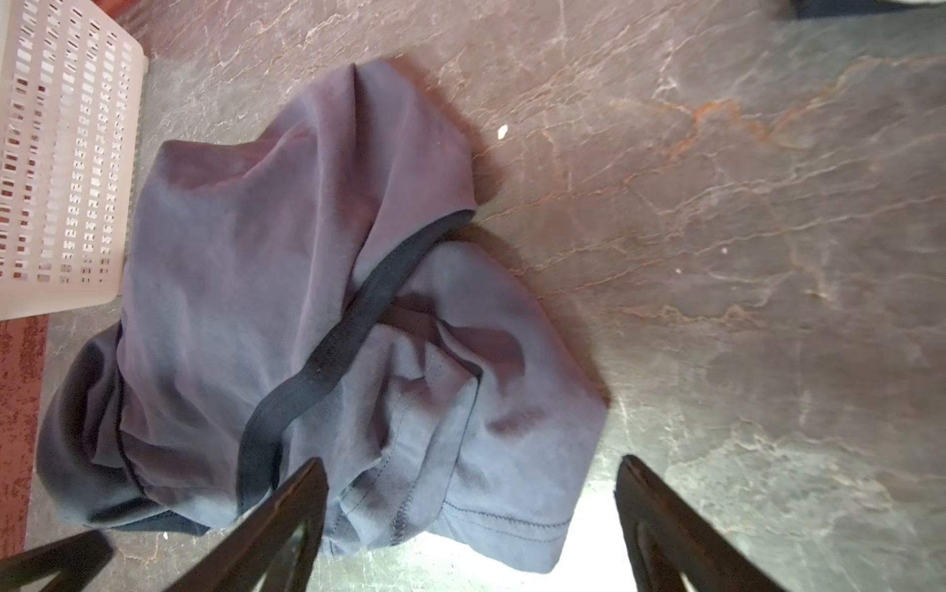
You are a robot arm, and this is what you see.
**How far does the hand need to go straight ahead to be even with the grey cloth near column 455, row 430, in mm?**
52

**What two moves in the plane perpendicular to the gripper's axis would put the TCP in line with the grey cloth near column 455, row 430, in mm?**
left by 7 / down by 38

